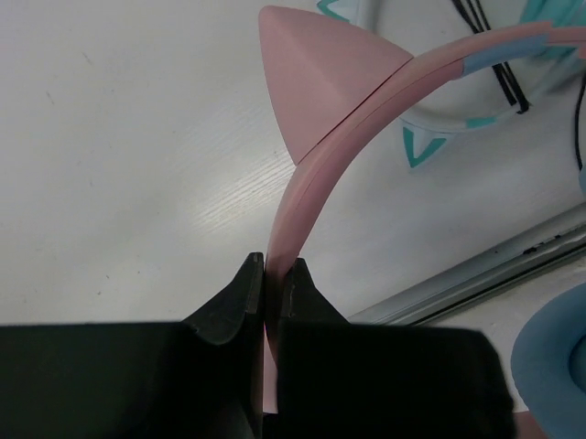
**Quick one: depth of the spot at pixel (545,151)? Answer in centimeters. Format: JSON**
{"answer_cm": 31.8}

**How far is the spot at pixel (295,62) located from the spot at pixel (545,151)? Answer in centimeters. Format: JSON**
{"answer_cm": 30.5}

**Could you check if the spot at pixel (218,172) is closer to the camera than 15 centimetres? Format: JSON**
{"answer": false}

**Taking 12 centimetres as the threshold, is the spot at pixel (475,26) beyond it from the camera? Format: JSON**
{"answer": true}

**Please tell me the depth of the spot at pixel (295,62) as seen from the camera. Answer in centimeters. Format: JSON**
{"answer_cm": 11.2}

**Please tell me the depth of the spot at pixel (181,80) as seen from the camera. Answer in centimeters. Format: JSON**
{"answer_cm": 36.2}

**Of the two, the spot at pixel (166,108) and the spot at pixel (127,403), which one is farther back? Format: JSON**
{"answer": "spot at pixel (166,108)"}

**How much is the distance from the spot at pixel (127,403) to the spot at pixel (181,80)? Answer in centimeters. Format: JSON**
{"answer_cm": 38.2}

